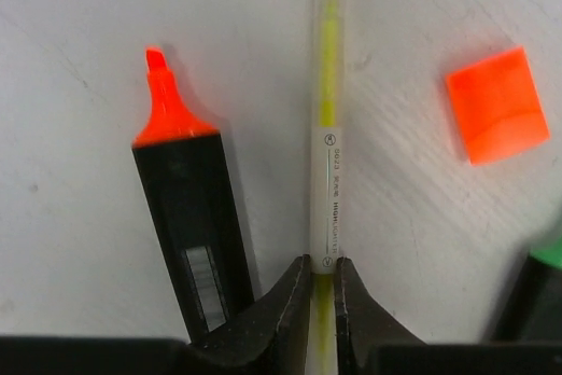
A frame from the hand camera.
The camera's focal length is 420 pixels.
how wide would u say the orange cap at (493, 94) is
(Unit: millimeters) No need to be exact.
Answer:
25 millimetres.
